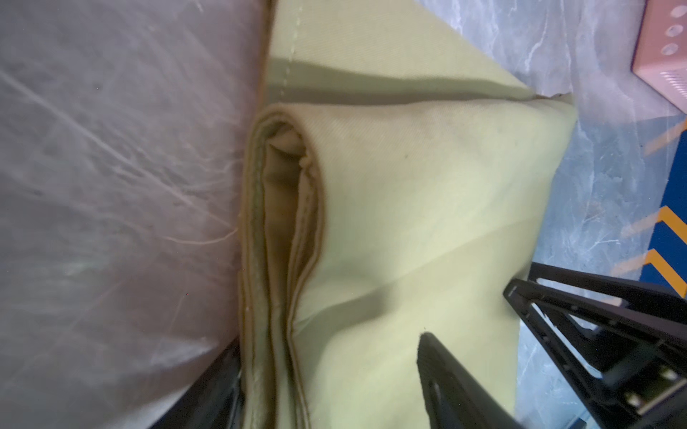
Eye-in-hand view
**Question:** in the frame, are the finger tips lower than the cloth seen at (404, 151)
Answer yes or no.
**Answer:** Yes.

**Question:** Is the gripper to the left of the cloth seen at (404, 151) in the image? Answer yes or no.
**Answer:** Yes.

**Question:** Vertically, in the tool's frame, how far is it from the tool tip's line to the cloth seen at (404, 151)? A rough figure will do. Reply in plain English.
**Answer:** Go 7 cm up.

